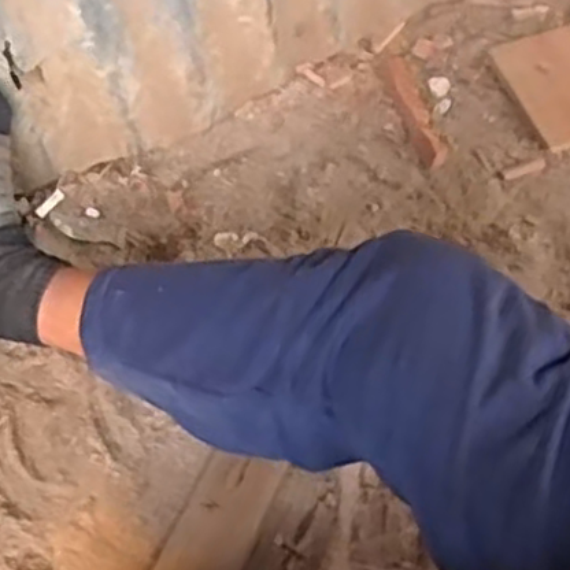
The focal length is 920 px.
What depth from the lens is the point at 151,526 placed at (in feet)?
2.373

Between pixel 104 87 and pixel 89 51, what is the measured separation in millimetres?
40

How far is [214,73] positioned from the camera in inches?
33.76

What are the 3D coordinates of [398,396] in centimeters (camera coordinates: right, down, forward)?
(5.9, 5.8, 49.2)

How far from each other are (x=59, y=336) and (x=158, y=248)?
0.485 ft

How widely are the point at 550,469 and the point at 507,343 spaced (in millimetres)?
64

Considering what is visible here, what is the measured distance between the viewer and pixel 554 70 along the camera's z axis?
91.8cm

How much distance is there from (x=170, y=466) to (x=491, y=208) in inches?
14.62

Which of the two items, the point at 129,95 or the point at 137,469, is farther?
the point at 129,95

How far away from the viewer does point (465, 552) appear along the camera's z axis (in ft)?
1.597

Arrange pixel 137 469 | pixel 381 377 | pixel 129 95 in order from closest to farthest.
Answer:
pixel 381 377 < pixel 137 469 < pixel 129 95

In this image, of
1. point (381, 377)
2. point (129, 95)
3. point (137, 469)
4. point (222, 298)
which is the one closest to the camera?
point (381, 377)

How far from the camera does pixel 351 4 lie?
91.3cm

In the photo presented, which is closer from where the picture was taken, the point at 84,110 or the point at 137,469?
the point at 137,469

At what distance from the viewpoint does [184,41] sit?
81.3 centimetres

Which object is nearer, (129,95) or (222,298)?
(222,298)

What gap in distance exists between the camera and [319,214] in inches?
33.90

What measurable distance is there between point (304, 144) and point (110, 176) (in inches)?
7.59

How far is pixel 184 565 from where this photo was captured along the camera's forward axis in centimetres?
67.1

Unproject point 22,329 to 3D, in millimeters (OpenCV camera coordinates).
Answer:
(-212, 36, 743)

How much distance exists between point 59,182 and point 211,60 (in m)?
0.185

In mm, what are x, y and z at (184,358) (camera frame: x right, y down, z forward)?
(-68, 49, 624)

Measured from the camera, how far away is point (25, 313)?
733 millimetres
